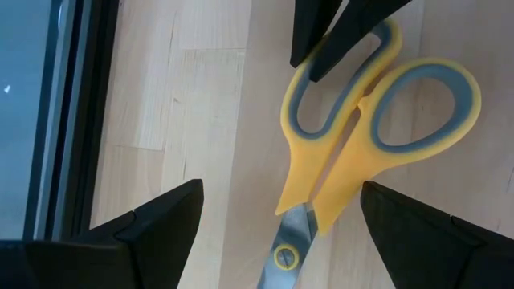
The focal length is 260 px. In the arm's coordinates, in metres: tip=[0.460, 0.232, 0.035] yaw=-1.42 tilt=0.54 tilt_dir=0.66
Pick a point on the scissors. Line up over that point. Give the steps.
Scissors: pixel (368, 156)
Where the gripper would land: (286, 191)
Offset right in the image: about 0.035 m
Offset up in the image: about 0.015 m
Image right, in the arm's axes = (cos(yaw), sin(yaw)) = (cos(-1.42), sin(-1.42)) = (0.150, -0.989)
Image up, in the arm's axes = (-sin(yaw), cos(yaw)) = (0.989, 0.150)
Move = offset right * image right + offset up * image up = 0.035 * (0.150, -0.989) + 0.015 * (0.989, 0.150) = (0.020, -0.032) m
Goal = tip + move = (0.460, 0.232) + (0.020, -0.032) = (0.480, 0.200) m
Length of the move = sqrt(0.020^2 + (-0.032)^2) = 0.038 m
Lined up before moving (within 0.02 m)? 0.038 >= 0.02, so no
